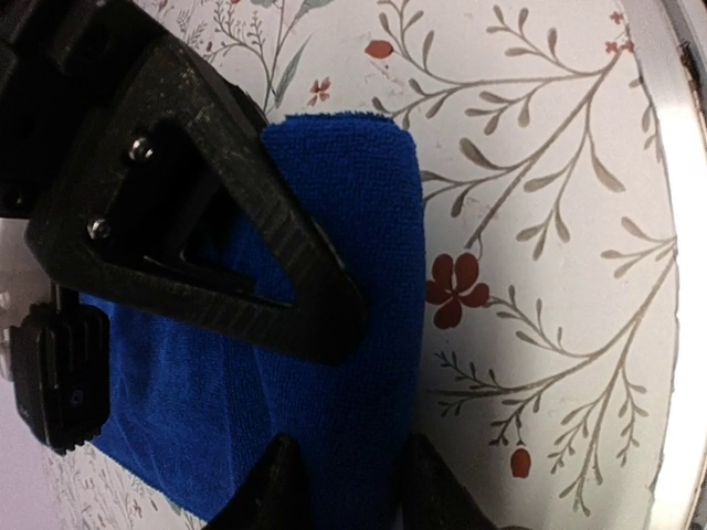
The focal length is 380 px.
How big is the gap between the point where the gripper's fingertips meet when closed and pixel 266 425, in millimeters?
26

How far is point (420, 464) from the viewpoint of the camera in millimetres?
77

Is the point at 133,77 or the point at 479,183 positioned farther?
the point at 479,183

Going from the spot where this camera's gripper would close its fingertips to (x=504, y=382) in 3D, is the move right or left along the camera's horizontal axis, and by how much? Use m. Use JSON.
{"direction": "right", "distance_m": 0.038}

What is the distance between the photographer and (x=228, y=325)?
0.08 m

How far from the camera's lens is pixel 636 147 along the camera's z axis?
2.70 inches

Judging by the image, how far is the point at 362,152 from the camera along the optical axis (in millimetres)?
75

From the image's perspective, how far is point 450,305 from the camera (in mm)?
93

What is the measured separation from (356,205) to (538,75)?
6.1 centimetres

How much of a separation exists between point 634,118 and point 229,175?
0.310ft

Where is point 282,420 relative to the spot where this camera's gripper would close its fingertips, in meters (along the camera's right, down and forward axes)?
(-0.017, -0.012, -0.007)

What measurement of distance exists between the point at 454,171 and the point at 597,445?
79 millimetres

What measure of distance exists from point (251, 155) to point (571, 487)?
0.11 meters

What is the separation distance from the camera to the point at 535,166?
0.272ft

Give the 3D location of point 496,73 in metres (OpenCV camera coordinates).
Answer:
(0.040, -0.051, 0.089)

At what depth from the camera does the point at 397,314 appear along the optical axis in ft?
0.26

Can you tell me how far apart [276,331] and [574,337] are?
0.222 feet

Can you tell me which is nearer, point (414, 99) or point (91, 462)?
point (414, 99)

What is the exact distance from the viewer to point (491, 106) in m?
0.09

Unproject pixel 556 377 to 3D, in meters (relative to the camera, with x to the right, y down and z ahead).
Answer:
(0.049, 0.028, 0.077)

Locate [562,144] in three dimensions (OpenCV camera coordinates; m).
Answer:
(0.052, -0.028, 0.079)

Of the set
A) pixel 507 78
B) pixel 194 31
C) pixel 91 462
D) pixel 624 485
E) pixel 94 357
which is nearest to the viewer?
pixel 624 485

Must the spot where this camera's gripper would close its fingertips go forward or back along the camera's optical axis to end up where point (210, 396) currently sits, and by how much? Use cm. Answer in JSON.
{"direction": "forward", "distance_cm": 3.1}

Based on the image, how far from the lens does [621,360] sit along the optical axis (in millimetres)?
69

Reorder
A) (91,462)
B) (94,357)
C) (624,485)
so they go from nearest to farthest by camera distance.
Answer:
1. (624,485)
2. (94,357)
3. (91,462)

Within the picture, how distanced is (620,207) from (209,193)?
10.4 centimetres
